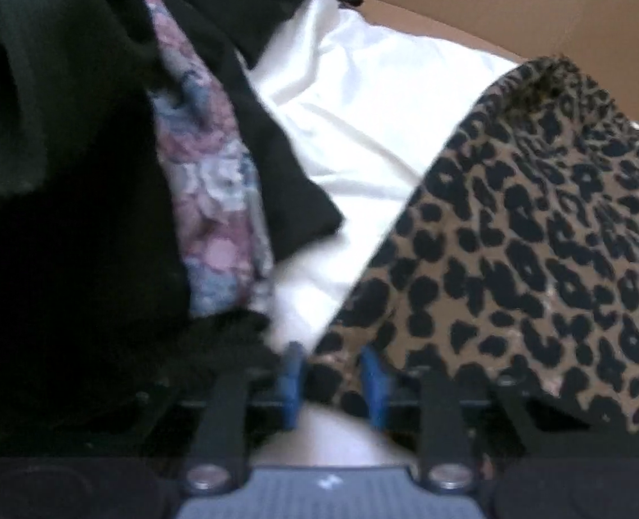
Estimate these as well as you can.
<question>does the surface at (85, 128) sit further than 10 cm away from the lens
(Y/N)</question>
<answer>N.</answer>
